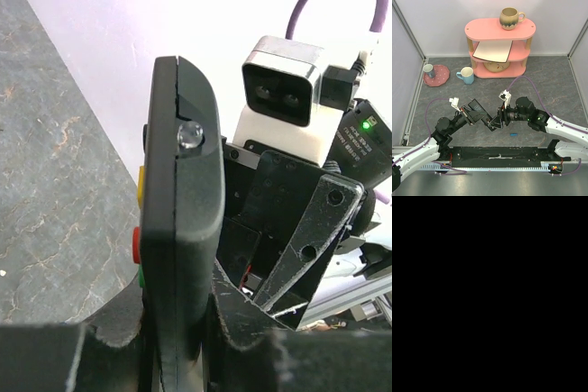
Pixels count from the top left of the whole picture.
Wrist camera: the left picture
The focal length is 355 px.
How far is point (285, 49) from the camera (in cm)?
18.7
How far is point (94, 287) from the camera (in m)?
0.467
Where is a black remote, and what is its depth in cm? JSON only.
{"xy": [183, 226], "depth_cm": 5.6}
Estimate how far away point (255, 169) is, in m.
0.223
